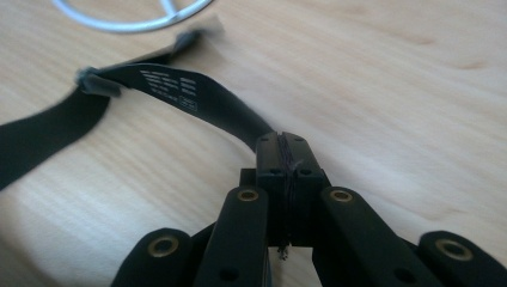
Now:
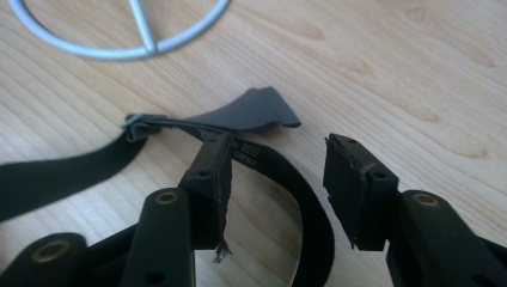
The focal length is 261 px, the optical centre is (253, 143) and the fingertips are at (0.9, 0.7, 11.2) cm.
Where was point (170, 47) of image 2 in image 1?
[190, 12]
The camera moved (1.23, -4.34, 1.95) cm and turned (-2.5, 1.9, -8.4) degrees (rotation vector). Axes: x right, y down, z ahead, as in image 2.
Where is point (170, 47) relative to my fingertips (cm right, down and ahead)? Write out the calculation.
Same point in image 1: (190, 12)
Lens distortion: small
With the camera's turn undone = (190, 12) rotated by (2.5, -1.9, 8.4) degrees = (201, -12)
Disparity in y = -12 - 47 = -59 px
Pixels from centre = -12 - 143 = -155 px
Depth = (focal length * move down - pixels from centre * move ahead) / disparity = (261 * (-4.34) - (-155) * 1.95) / (-59) = (-1132.74 - (-302.25)) / (-59) = -830.49 / (-59) = 14.1 cm
Right of the camera = (x - centre x) * depth / focal length = (170 - 253) * 14.1 / 261 = -4.5 cm
Down from the camera = (y - centre y) * depth / focal length = (47 - 143) * 14.1 / 261 = -5.2 cm
From the fingertips = (right, down, depth) - fingertips = (-4.5, -5.2, 14.1) - (0.9, 0.7, 11.2) = (-5.4, -5.9, 2.9) cm
Between the fingers? no
